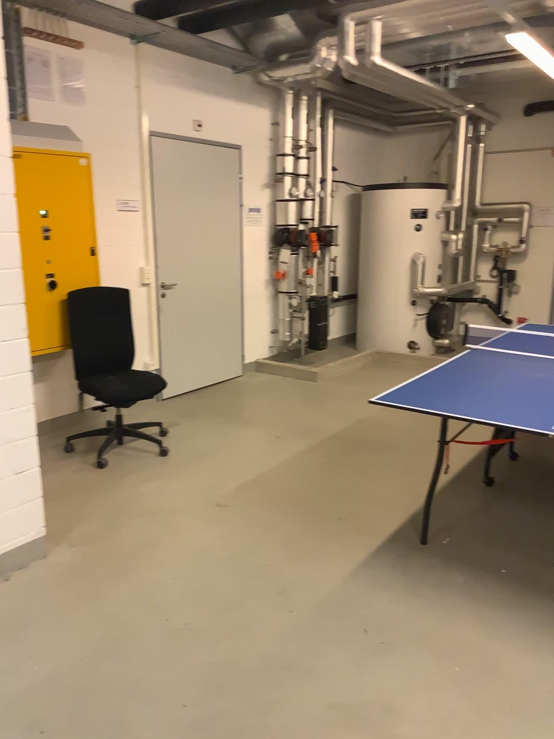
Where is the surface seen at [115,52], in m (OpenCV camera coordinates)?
(-1.20, -2.31, 4.57)

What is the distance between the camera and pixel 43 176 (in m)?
3.90

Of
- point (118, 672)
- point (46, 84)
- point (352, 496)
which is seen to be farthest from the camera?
point (46, 84)

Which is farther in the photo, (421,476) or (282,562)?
(421,476)

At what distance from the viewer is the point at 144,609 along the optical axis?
8.11 feet

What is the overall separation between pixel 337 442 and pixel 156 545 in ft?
5.87

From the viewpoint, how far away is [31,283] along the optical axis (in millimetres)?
3947

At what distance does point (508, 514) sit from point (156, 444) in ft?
7.32

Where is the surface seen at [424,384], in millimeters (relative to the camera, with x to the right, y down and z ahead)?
(737, 112, 3045)

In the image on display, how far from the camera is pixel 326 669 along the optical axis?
2.14 m

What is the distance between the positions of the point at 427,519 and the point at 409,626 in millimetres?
802

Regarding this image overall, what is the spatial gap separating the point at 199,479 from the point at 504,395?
1.87 m

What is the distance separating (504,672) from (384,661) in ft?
1.37

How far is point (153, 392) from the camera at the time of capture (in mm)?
4016

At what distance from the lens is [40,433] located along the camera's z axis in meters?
4.47

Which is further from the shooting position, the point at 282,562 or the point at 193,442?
the point at 193,442

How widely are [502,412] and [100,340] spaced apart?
277 centimetres

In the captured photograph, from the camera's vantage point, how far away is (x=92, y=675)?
6.91ft

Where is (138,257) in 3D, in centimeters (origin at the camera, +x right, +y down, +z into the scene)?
(-111, -84, 496)

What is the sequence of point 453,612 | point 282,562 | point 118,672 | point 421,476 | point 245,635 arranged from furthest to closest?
point 421,476 > point 282,562 > point 453,612 > point 245,635 > point 118,672

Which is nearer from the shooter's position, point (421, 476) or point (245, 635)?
point (245, 635)

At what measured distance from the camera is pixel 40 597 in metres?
2.54

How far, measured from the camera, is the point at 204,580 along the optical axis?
2.68 m
